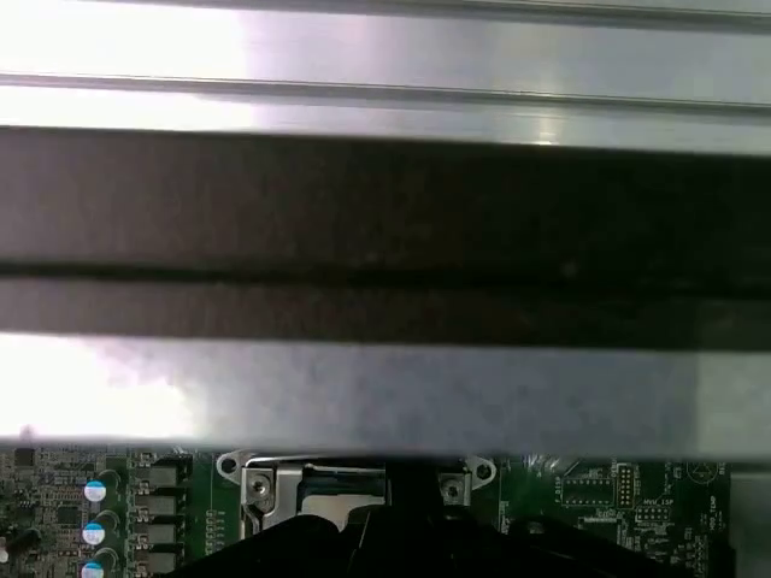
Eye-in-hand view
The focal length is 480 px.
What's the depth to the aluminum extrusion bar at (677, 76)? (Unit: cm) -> 20.6 centimeters
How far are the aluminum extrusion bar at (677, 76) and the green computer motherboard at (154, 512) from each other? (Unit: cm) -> 27.4 centimeters
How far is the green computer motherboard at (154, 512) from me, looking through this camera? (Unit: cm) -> 16.8 centimeters
